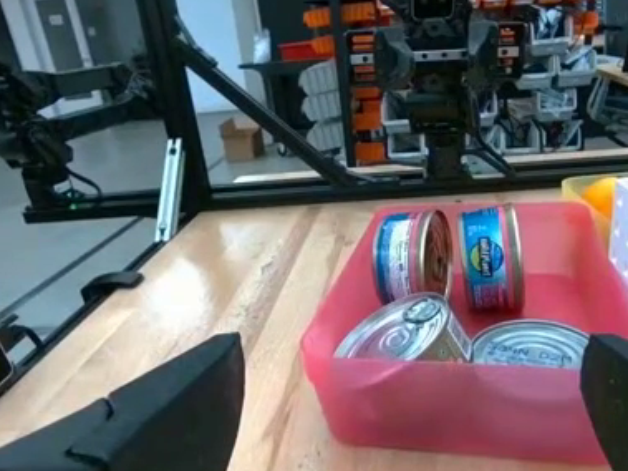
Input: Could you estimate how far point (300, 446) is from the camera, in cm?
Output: 33.6 cm
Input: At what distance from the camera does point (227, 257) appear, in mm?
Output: 616 mm
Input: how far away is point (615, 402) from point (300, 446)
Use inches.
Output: 11.0 in
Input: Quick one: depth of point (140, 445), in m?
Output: 0.066 m
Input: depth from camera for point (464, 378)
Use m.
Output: 0.274 m
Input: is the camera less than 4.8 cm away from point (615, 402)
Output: no
